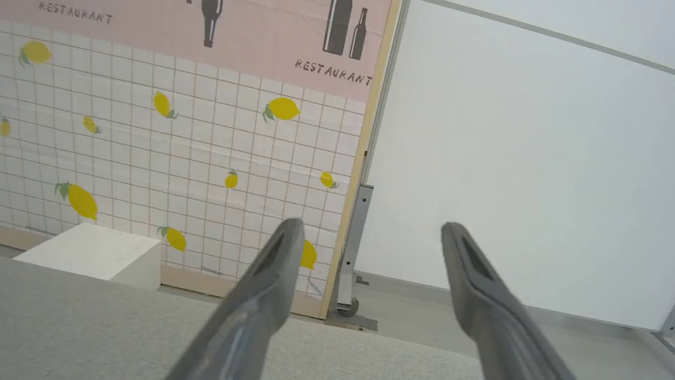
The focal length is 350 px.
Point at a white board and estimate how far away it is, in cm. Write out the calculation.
Position in the image: (553, 145)
Opposite edges: (530, 305), (599, 51)
Apparent size = sqrt((599 - 530)^2 + (305 - 51)^2) = 263 px
Actual size ≈ 79.4 cm
Distance from the camera = focal length * actual size / apparent size = 350 * 79.4 / 263 = 105.7 cm
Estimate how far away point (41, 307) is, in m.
0.362
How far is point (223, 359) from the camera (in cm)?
6.3
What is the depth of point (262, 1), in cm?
75.2
